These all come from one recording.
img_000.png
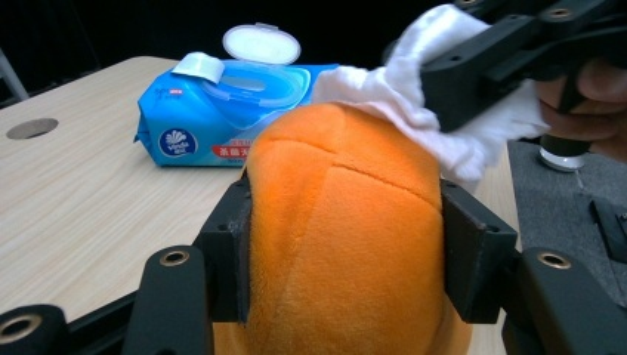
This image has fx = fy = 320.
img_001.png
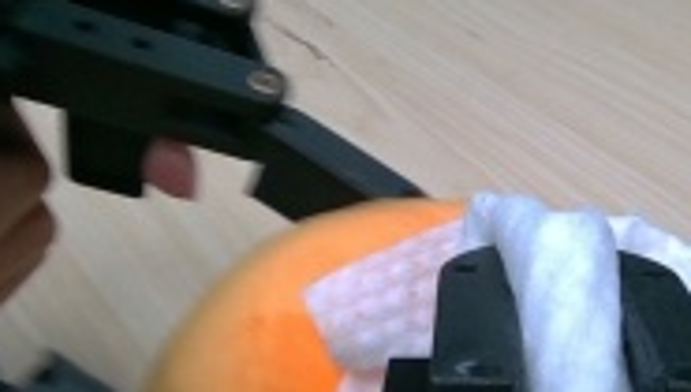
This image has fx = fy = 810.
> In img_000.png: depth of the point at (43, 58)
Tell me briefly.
Somewhere near 162.9 cm.
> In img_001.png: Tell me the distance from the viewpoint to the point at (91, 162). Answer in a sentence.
Its depth is about 19.3 cm.
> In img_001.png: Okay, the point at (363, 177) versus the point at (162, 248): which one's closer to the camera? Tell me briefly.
the point at (363, 177)
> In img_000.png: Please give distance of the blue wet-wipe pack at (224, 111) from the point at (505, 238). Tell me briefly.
About 25.5 cm apart.
